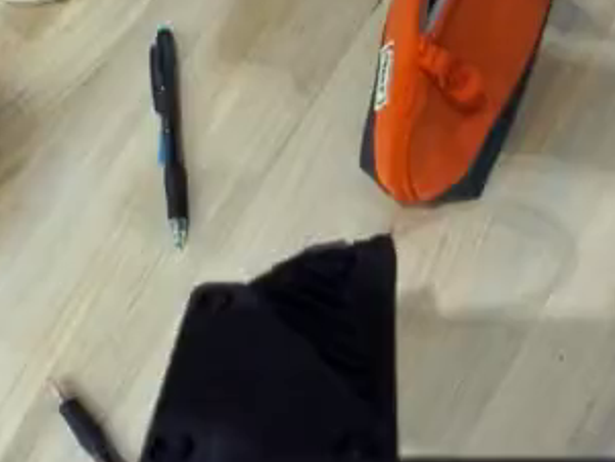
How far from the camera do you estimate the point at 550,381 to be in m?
0.402

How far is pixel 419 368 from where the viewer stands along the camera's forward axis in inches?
16.48

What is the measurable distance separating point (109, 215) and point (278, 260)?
11.3cm

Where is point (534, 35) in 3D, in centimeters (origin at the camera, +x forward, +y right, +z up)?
(40.0, 12.7, 10.9)

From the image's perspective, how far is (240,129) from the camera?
47.3 centimetres

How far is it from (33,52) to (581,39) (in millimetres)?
358

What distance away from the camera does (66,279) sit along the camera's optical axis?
18.80 inches

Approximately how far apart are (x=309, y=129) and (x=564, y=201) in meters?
0.161

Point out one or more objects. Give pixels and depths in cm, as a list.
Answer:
- bag (468,19): 36.1 cm

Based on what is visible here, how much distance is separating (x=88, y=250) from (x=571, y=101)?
308mm

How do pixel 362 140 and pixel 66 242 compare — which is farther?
pixel 66 242

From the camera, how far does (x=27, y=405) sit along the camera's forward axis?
0.466 meters

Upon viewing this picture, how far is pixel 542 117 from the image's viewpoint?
1.417 feet

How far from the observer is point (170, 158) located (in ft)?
1.541

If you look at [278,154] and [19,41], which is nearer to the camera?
[278,154]

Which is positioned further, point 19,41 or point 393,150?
point 19,41

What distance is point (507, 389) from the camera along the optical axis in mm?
406

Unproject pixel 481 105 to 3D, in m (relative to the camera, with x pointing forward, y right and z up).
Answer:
(0.384, 0.092, 0.067)
